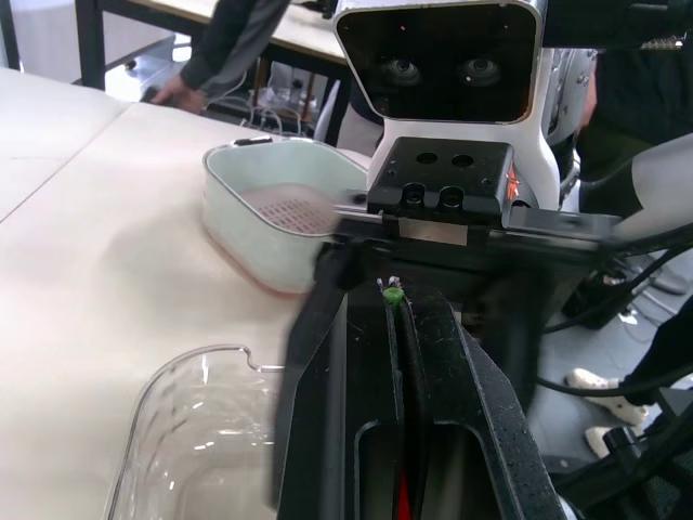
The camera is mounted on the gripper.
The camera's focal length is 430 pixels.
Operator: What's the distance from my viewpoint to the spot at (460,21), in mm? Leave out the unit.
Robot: 90
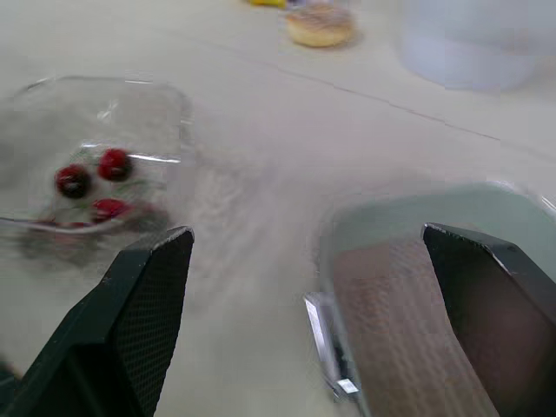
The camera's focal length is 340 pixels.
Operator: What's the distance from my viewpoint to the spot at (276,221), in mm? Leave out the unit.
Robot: 281
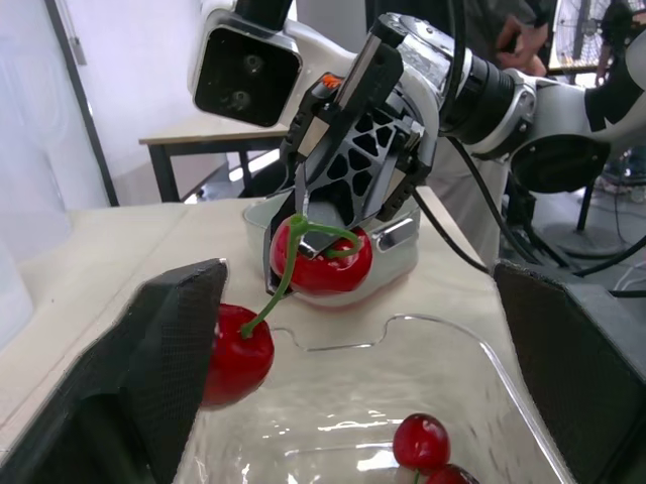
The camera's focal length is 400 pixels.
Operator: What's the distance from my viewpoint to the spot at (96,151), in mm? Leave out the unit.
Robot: 1207
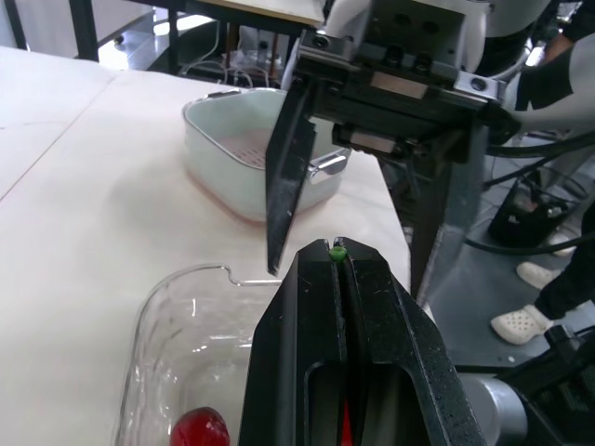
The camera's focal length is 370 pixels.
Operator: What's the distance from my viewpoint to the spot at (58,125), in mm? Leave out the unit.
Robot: 436
